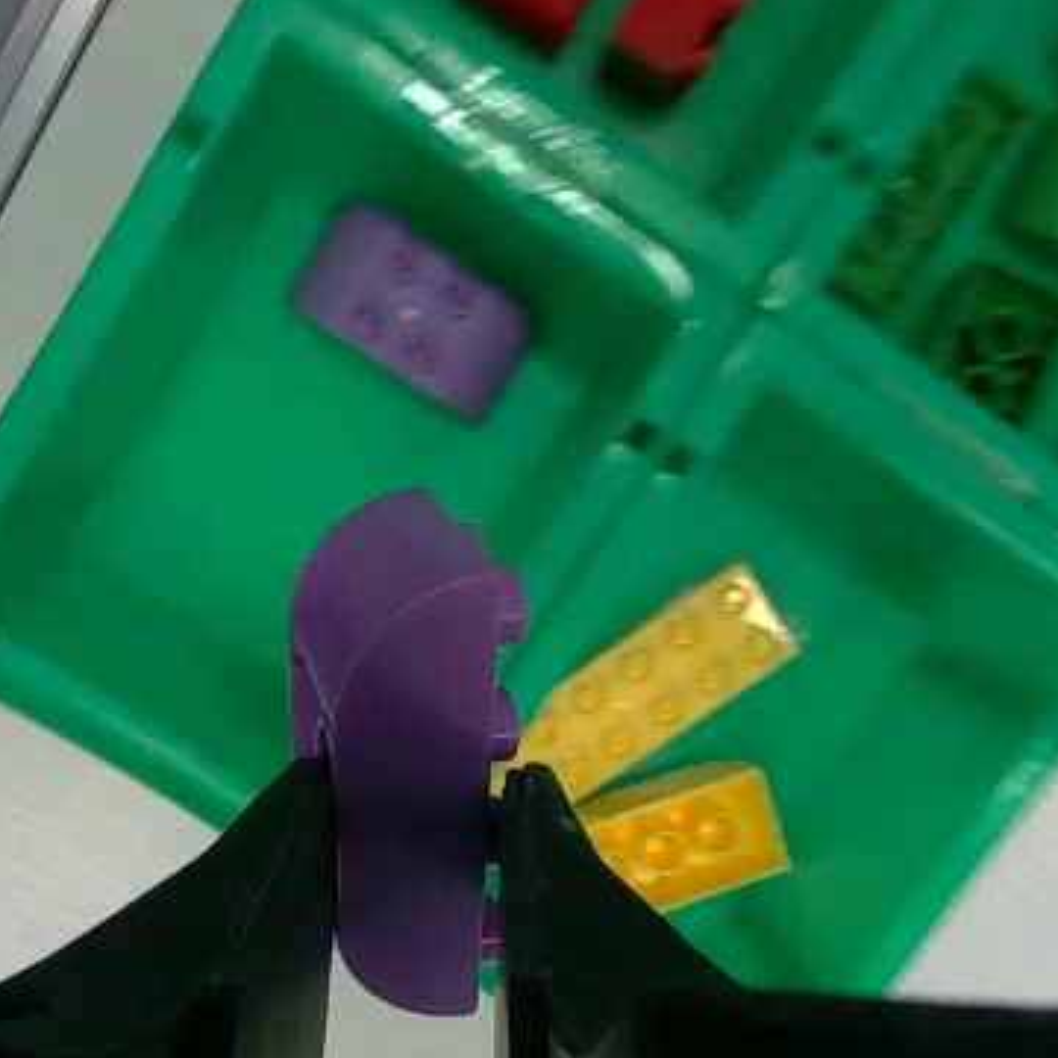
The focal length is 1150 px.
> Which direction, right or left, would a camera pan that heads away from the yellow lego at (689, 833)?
left
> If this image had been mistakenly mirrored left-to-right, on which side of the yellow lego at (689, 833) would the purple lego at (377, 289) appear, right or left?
right
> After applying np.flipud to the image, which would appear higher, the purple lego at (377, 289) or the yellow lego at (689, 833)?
the yellow lego
